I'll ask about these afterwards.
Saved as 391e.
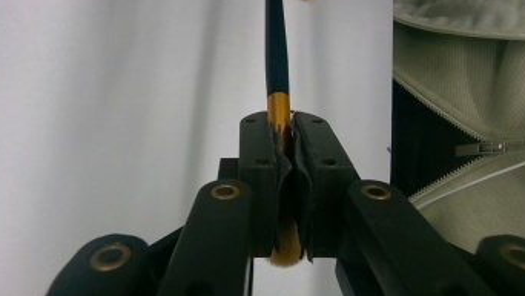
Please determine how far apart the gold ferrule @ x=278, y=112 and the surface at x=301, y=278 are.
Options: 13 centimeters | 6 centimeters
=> 13 centimeters
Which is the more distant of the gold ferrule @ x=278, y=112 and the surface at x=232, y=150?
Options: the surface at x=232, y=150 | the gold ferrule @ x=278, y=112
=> the surface at x=232, y=150
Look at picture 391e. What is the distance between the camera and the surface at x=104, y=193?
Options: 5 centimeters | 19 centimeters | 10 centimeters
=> 19 centimeters
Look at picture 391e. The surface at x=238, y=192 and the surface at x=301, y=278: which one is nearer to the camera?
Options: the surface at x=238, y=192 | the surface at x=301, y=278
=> the surface at x=238, y=192
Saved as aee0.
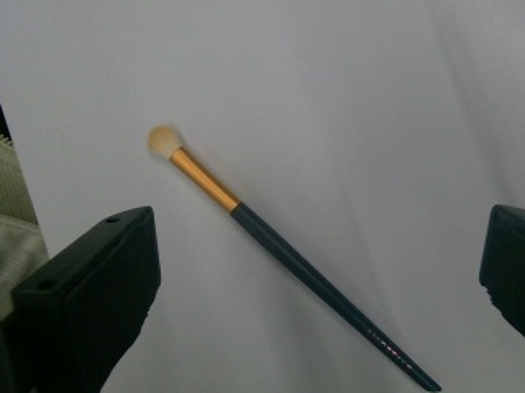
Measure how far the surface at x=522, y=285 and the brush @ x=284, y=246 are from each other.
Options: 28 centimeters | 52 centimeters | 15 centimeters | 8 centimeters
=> 8 centimeters
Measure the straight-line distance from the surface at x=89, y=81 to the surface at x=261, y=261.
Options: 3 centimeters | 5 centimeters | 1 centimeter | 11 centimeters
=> 11 centimeters
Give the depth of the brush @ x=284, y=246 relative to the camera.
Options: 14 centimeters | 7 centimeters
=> 14 centimeters
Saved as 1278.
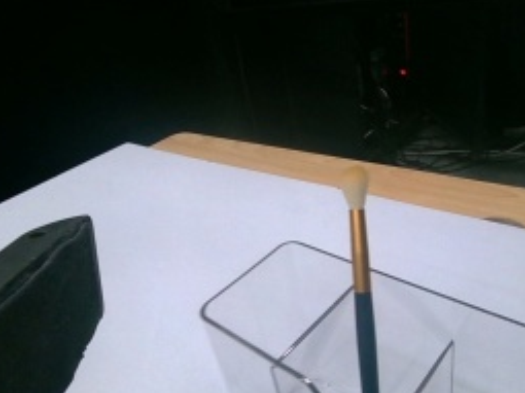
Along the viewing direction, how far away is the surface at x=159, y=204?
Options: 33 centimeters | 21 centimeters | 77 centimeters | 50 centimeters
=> 50 centimeters
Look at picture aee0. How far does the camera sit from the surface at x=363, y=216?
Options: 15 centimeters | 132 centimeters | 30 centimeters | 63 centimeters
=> 15 centimeters
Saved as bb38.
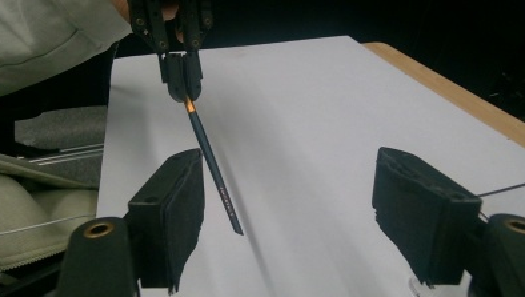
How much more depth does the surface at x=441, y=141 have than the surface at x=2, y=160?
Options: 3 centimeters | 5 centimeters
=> 5 centimeters
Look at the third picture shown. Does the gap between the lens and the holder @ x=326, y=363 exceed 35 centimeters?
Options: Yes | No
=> No
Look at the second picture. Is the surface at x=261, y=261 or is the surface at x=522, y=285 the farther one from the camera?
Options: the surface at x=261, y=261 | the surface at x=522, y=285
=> the surface at x=261, y=261
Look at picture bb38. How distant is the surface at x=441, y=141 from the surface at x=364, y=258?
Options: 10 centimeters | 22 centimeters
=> 22 centimeters
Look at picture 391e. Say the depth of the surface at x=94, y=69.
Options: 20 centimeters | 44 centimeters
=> 20 centimeters
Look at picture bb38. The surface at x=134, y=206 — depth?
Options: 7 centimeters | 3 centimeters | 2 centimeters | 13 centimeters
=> 7 centimeters
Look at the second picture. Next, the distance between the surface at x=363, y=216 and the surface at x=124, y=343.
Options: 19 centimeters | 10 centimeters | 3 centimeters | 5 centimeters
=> 10 centimeters
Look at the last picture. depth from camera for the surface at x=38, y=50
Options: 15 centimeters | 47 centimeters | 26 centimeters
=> 26 centimeters
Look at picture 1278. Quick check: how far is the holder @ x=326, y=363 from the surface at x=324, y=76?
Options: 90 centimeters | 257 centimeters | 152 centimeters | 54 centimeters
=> 152 centimeters
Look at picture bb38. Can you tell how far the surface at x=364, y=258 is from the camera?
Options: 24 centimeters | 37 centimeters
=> 24 centimeters
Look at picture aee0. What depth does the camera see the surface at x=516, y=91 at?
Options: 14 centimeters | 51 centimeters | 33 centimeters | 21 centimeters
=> 14 centimeters
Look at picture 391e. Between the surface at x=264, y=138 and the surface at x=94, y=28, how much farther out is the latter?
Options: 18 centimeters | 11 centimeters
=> 11 centimeters
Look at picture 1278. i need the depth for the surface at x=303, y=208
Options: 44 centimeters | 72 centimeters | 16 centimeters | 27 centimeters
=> 44 centimeters
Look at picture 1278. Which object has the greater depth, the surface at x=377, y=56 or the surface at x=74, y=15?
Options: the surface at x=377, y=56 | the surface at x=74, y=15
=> the surface at x=377, y=56
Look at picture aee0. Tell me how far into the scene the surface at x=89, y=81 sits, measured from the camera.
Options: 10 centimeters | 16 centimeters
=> 16 centimeters
